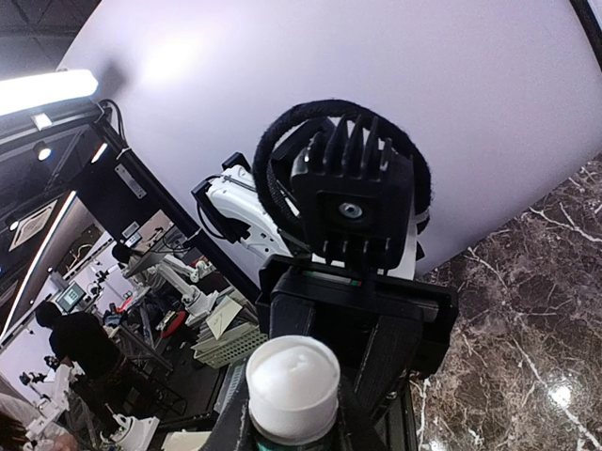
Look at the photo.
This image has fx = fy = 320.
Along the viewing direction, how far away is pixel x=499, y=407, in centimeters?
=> 31.6 cm.
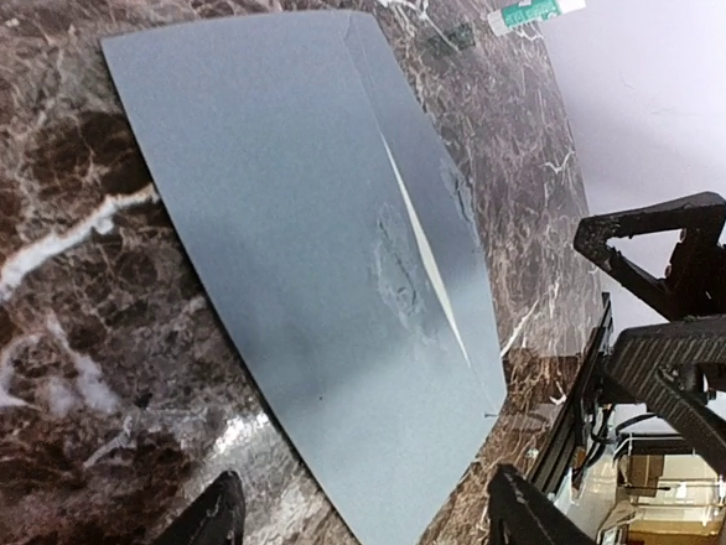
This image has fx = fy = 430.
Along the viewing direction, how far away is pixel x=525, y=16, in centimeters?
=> 30.4 cm.
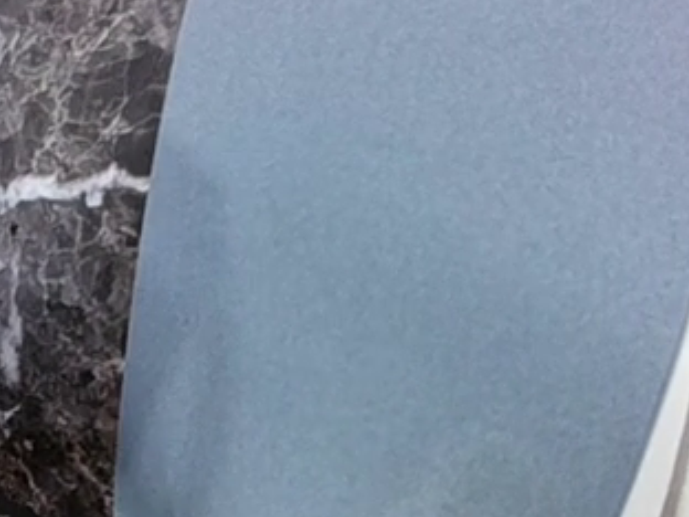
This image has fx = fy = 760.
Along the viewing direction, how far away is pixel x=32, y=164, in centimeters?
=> 14.7 cm.
